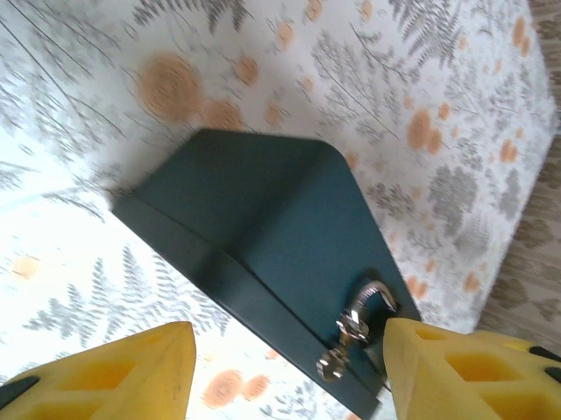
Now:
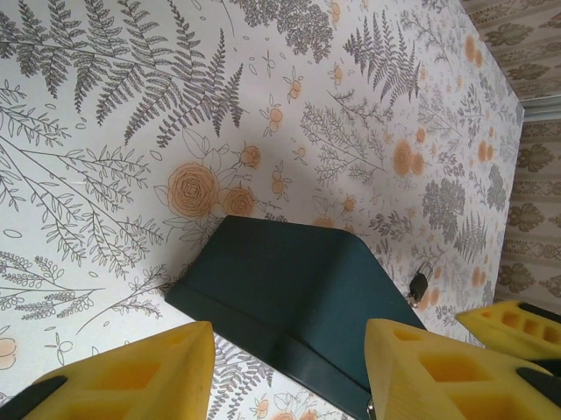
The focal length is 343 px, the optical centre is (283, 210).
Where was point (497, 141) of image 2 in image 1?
[523, 144]
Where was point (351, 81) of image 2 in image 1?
[380, 23]
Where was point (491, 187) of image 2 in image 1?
[505, 192]
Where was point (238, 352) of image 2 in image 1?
[191, 289]
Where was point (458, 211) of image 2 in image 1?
[465, 206]
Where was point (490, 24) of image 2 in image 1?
[546, 11]
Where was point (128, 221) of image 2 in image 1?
[82, 100]
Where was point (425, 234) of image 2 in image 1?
[426, 221]
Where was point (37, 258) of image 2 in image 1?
out of view
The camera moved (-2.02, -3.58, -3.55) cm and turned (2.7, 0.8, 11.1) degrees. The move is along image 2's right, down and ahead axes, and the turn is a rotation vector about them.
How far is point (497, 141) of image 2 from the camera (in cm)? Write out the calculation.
In image 1: (523, 144)
Lens distortion: small
Corrected for the turn = (523, 144) rotated by (-2.7, -0.8, -11.1) degrees = (498, 118)
Disparity in y = 118 − 141 = -23 px
Pixels from centre = 118 − 210 = -92 px
Depth = (focal length × move down − pixels from centre × move ahead) / disparity = (343 × (-3.58) − (-92) × (-3.55)) / (-23) = (-1227.94 − 326.6) / (-23) = -1554.54 / (-23) = 67.6 cm
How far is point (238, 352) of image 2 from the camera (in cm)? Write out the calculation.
In image 1: (191, 289)
Lens distortion: small
Corrected for the turn = (191, 289) rotated by (-2.7, -0.8, -11.1) degrees = (203, 324)
Disparity in x = 203 − 238 = -35 px
Pixels from centre = 203 − 283 = -80 px
Depth = (focal length × move right − pixels from centre × move ahead) / disparity = (343 × (-2.02) − (-80) × (-3.55)) / (-35) = (-692.86 − 284) / (-35) = -976.86 / (-35) = 27.9 cm
